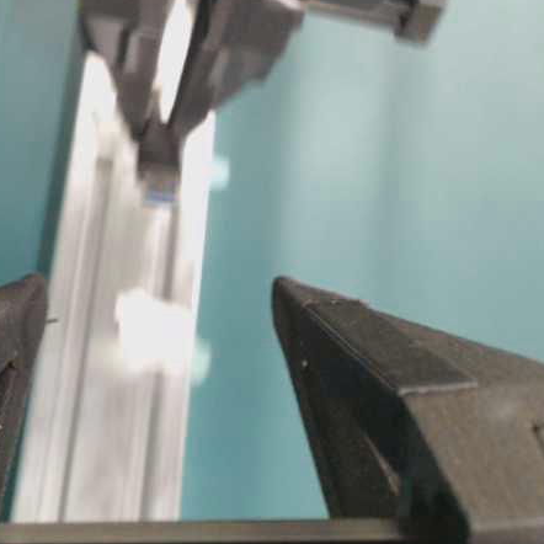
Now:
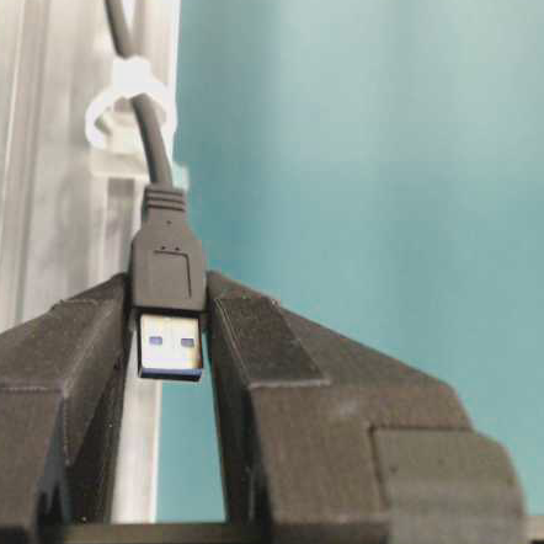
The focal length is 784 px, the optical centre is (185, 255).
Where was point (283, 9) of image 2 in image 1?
[292, 220]
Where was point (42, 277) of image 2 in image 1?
[92, 440]
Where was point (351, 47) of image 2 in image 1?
[345, 253]
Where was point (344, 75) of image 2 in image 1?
[338, 277]
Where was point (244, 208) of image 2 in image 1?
[253, 384]
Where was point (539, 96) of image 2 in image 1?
[497, 300]
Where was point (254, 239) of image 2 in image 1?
[260, 410]
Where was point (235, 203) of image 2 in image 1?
[246, 380]
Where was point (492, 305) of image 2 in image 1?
hidden
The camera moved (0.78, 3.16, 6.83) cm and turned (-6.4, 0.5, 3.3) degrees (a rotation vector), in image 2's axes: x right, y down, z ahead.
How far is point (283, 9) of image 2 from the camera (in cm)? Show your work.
In image 1: (292, 220)
Lens distortion: small
With the camera's turn undone = (292, 220) rotated by (6.4, -0.5, -3.3) degrees = (281, 126)
Shift in y = 126 − 9 = 117 px
Pixels from centre = 126 − 255 = -129 px
Depth = (focal length × move down − pixels from centre × move ahead) ÷ shift = (784 × 3.16 − (-129) × 6.83) ÷ 117 = (2477.44 − (-881.07)) ÷ 117 = 3358.51 ÷ 117 = 28.7 cm
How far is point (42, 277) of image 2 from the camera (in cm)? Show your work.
In image 1: (92, 440)
Lens distortion: small
With the camera's turn undone = (92, 440) rotated by (6.4, -0.5, -3.3) degrees = (95, 355)
Shift in y = 355 − 277 = 78 px
Pixels from centre = 355 − 255 = 100 px
Depth = (focal length × move down − pixels from centre × move ahead) ÷ shift = (784 × 3.16 − 100 × 6.83) ÷ 78 = (2477.44 − 683) ÷ 78 = 1794.44 ÷ 78 = 23.0 cm
